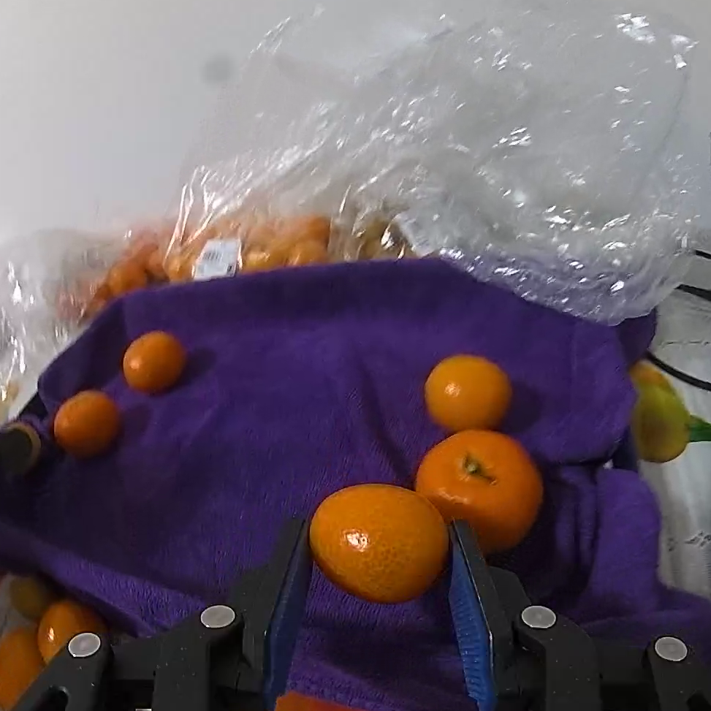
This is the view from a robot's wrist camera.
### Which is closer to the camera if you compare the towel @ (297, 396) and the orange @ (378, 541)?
The orange.

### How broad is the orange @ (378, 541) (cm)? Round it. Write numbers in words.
Three centimetres.

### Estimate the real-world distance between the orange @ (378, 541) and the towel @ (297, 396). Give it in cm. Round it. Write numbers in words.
Fourteen centimetres.

